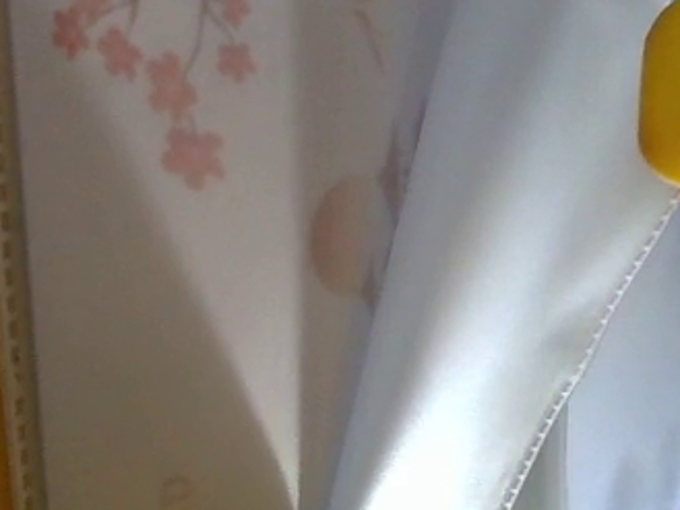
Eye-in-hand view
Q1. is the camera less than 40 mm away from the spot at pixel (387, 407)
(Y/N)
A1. N

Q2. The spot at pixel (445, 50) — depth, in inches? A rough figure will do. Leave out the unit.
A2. 4

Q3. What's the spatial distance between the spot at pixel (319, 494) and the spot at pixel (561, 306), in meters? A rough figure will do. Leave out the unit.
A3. 0.04

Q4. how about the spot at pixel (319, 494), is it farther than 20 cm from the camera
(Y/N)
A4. N

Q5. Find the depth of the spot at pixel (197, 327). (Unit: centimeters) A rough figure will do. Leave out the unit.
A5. 7

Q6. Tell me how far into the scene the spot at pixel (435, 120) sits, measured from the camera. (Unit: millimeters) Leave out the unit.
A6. 92

